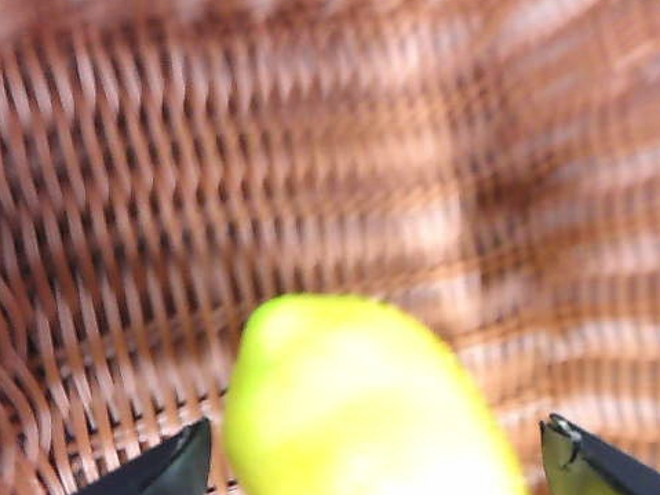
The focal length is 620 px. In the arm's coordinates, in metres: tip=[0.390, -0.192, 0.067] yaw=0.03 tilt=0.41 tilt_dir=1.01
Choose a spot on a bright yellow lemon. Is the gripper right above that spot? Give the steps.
Bright yellow lemon: at (376, 462)
Going straight down, the gripper lands at: (379, 437)
Gap right in the image ≈ -0.003 m
Gap up in the image ≈ -0.002 m
Image right, in the arm's axes = (cos(yaw), sin(yaw)) = (cos(0.03), sin(0.03)) = (1.000, 0.030)
Image up, in the arm's axes = (-sin(yaw), cos(yaw)) = (-0.030, 1.000)
Move = gap right × image right + gap up × image up = -0.003 × (1.000, 0.030) + (-0.002) × (-0.030, 1.000) = (-0.003, -0.002) m
Target = tip + move = (0.390, -0.192) + (-0.003, -0.002) = (0.387, -0.194) m
Distance to move = √((-0.003)² + (-0.002)²) = 0.004 m
Lined up (within 0.02 m)? 0.004 < 0.02, so yes
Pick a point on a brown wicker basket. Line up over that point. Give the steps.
Brown wicker basket: at (507, 201)
Going straight down, the gripper lands at: (379, 437)
Gap right in the image ≈ 0.049 m
Gap up in the image ≈ 0.058 m
Image right, in the arm's axes = (cos(yaw), sin(yaw)) = (cos(0.03), sin(0.03)) = (1.000, 0.030)
Image up, in the arm's axes = (-sin(yaw), cos(yaw)) = (-0.030, 1.000)
Move = gap right × image right + gap up × image up = 0.049 × (1.000, 0.030) + 0.058 × (-0.030, 1.000) = (0.047, 0.059) m
Target = tip + move = (0.390, -0.192) + (0.047, 0.059) = (0.437, -0.133) m
Distance to move = √(0.047² + 0.059²) = 0.075 m
Already lined up (within 0.02 m)? 0.075 ≥ 0.02, so no
